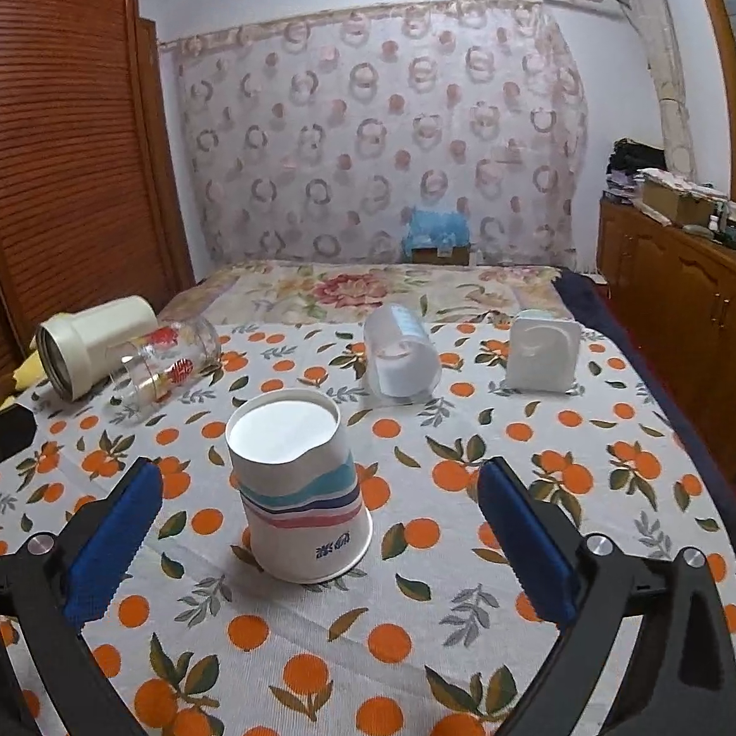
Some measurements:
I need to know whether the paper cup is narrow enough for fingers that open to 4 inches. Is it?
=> Yes
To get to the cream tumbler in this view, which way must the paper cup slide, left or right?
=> Left
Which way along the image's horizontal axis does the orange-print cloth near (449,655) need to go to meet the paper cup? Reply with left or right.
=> Left
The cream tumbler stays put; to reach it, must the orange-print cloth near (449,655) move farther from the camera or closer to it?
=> Farther
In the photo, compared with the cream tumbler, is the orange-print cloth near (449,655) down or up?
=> Down
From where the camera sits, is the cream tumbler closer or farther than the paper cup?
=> Farther
